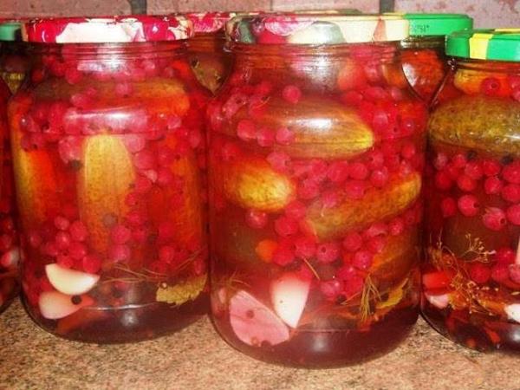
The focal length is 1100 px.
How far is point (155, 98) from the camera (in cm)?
55.5
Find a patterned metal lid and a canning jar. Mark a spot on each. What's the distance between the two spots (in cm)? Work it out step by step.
Patterned metal lid: at (316, 29), depth ≈ 50.6 cm
Canning jar: at (315, 191), depth ≈ 52.6 cm
Gap across the image ≈ 7.4 cm
Depth gap = 52.6 - 50.6 = 2.0 cm
Total distance = √(gap across the image² + depth gap²) = √(7.4² + 2.0²) = 7.7 cm
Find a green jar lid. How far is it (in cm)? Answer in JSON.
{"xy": [437, 23], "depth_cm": 59.8}
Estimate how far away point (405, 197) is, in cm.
55.0
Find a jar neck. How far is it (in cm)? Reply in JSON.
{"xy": [311, 55], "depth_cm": 52.7}
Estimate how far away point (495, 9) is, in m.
0.717
